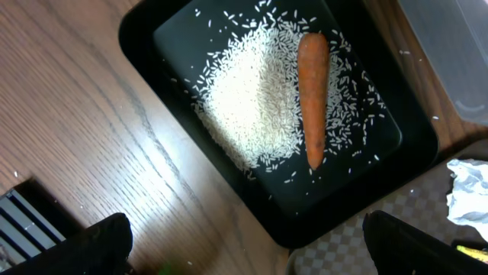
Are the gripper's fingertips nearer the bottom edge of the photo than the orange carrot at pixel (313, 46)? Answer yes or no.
Yes.
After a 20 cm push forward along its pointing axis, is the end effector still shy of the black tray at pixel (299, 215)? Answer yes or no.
No
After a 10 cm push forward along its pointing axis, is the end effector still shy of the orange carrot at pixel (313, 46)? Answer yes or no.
Yes
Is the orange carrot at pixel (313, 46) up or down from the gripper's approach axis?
It's up in the gripper's frame.
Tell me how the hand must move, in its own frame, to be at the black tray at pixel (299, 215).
Shift 62 mm to the right, 133 mm down and 146 mm forward.
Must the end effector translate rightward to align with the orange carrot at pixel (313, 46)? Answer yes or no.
Yes
